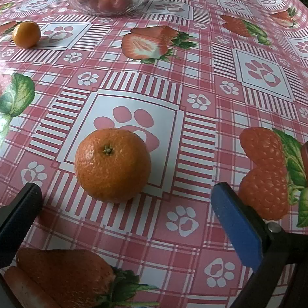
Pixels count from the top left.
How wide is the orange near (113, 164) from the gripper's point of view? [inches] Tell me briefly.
The physical width of the orange near (113, 164) comes out to 1.5 inches.
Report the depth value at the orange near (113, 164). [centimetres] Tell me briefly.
The range from the camera to the orange near (113, 164) is 9.1 centimetres.
